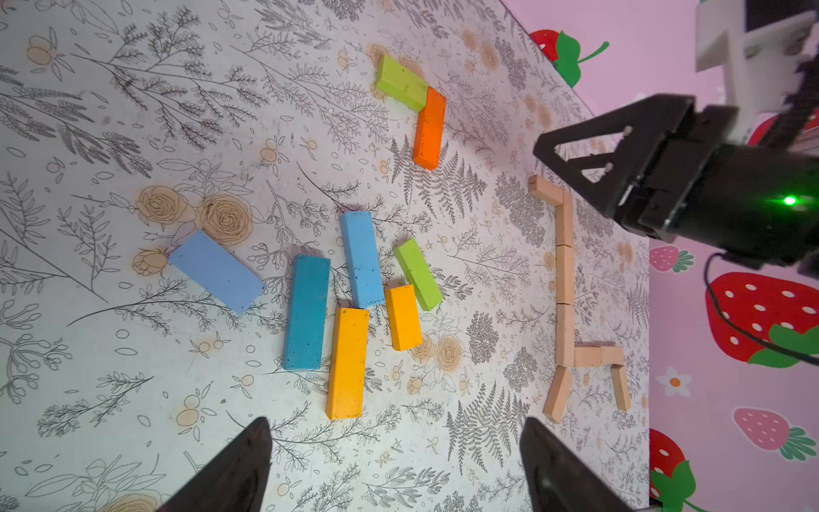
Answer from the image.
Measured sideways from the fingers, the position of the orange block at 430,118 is 3.7 centimeters to the right.
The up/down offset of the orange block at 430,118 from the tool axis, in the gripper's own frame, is 8.1 centimeters up.
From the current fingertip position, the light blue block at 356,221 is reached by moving 4.0 centimeters to the left, 0.1 centimeters up and 19.8 centimeters forward.
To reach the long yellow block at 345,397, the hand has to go left.
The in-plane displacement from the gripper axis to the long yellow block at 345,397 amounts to 4.6 centimeters to the left and 12.0 centimeters down.
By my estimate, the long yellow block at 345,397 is 24.9 centimeters from the camera.
